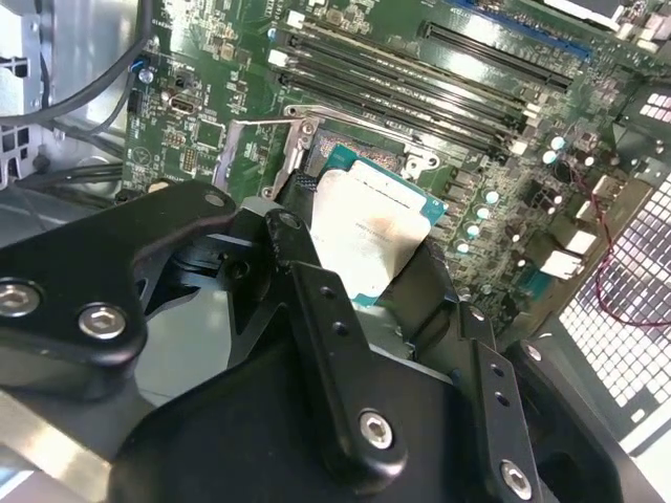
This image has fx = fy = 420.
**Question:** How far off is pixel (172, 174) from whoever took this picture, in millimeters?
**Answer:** 276

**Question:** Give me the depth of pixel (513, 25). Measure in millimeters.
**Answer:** 228

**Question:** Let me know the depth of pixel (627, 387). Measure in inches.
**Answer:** 8.6

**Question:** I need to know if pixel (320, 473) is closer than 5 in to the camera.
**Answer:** yes

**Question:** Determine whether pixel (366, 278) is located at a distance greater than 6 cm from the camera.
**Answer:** yes

